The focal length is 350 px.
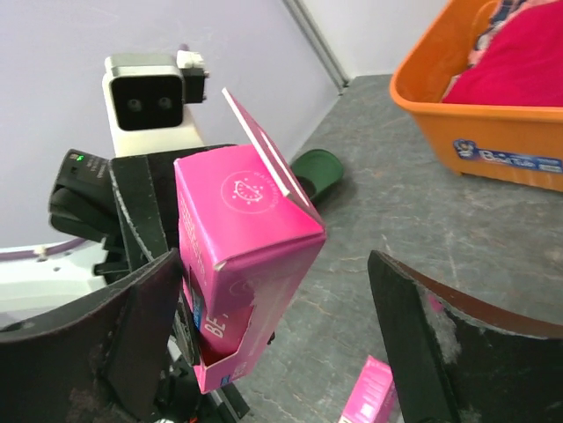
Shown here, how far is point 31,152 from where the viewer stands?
2.013 ft

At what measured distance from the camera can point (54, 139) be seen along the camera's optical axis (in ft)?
2.058

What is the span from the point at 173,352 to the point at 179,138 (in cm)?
53.6

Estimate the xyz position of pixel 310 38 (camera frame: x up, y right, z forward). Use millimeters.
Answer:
(428, 77, 843)

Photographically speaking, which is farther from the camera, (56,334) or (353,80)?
(353,80)

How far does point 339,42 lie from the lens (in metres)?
0.828

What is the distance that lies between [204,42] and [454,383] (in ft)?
2.585

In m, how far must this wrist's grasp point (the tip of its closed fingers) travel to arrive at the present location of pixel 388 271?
0.048

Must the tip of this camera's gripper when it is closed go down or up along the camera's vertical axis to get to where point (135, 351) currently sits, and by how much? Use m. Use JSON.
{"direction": "down", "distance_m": 0.020}

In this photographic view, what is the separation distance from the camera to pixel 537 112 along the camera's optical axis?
309mm

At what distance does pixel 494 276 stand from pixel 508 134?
168mm

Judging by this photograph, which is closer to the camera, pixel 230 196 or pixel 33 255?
pixel 230 196

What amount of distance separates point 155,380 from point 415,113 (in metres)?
0.411

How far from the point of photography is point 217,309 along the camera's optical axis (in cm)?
10.9

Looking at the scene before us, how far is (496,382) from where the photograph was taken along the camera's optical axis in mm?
63

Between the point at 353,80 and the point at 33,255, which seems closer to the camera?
the point at 33,255

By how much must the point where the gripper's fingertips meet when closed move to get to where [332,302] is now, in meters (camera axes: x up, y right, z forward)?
(-0.117, 0.083, 0.377)

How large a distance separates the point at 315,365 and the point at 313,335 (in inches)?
1.73

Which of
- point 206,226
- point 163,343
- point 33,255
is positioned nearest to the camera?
point 206,226

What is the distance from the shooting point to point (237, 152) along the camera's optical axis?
0.354 ft

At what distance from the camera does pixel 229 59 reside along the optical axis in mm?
766

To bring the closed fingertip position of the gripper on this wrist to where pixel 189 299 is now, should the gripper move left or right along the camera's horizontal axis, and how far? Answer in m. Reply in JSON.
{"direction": "left", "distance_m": 0.038}

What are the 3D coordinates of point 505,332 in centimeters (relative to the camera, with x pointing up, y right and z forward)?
(-2.3, 4.2, 6.4)

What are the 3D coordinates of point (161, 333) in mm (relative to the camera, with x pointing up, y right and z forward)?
(-43, -42, 122)

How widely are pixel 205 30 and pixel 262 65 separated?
153 millimetres

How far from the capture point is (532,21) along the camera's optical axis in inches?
17.55

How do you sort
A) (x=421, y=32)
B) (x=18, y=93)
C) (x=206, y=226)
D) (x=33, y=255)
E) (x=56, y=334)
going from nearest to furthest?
(x=56, y=334) → (x=206, y=226) → (x=33, y=255) → (x=18, y=93) → (x=421, y=32)
